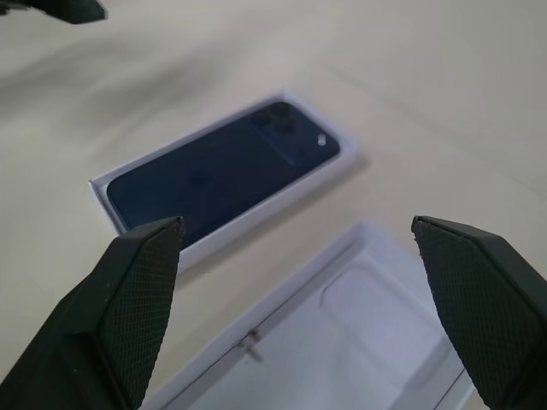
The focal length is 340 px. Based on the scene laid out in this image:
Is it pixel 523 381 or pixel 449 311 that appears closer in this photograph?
pixel 523 381

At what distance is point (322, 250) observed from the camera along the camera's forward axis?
20.5 cm

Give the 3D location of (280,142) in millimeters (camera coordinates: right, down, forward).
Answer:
(9, -46, 250)

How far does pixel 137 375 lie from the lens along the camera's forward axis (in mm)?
67

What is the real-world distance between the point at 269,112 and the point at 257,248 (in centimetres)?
11.7

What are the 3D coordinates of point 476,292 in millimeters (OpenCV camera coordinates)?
(44, 19, 71)

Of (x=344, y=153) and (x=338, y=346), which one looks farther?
(x=344, y=153)

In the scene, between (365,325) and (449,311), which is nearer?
(449,311)

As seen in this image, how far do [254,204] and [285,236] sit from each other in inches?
1.14

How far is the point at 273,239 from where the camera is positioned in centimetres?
21.8

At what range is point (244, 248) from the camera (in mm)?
214

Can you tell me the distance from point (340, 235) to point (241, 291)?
0.237 feet

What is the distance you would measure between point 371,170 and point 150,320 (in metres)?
0.210

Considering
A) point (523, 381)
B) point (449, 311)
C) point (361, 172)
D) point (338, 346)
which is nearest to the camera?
point (523, 381)

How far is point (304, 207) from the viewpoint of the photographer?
232 millimetres

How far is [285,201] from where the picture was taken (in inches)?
9.11

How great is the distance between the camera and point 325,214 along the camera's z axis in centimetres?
22.8

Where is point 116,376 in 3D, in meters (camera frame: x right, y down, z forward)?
(-0.028, 0.031, 0.060)

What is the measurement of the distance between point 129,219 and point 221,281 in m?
0.070

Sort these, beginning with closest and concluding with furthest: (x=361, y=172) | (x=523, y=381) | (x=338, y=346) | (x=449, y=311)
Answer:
(x=523, y=381), (x=449, y=311), (x=338, y=346), (x=361, y=172)

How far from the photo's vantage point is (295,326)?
0.184 m

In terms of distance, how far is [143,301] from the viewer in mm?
70

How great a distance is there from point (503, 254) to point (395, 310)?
13.1 cm
